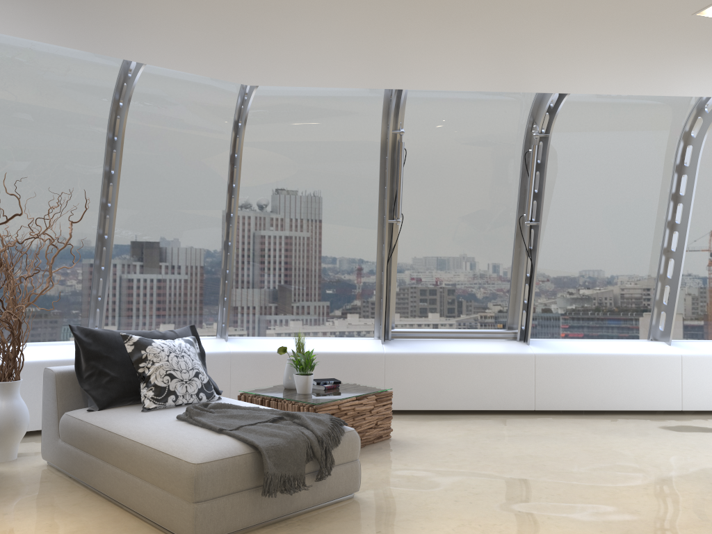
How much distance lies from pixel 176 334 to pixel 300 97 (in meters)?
2.59

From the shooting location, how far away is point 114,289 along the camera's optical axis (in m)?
5.91

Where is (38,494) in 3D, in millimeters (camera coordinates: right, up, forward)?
(-1925, -1381, 3739)

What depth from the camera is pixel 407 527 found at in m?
3.29

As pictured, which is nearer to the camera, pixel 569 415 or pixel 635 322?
pixel 569 415

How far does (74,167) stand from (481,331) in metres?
4.30

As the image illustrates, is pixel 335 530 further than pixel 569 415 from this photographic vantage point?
No

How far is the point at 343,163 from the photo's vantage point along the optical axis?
6269mm

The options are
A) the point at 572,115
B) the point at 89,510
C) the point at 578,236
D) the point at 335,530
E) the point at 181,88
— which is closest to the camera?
the point at 335,530

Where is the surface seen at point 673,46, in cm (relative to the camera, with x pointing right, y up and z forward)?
(211, 147, 411)

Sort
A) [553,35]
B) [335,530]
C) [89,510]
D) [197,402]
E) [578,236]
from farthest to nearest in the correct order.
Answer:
1. [578,236]
2. [197,402]
3. [553,35]
4. [89,510]
5. [335,530]

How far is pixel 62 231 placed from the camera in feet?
18.1

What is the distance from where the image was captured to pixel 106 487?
142 inches

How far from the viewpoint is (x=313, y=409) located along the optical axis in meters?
4.54

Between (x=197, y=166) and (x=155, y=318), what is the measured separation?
1588 millimetres

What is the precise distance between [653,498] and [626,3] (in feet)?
9.66

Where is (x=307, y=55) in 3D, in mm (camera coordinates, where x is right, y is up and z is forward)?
(-340, 1483, 4335)

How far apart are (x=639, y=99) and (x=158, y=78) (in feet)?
14.8

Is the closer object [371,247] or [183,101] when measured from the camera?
[183,101]

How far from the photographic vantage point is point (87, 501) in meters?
3.63

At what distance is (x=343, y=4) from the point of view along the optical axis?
3545mm

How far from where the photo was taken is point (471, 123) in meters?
6.16

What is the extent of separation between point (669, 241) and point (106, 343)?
222 inches
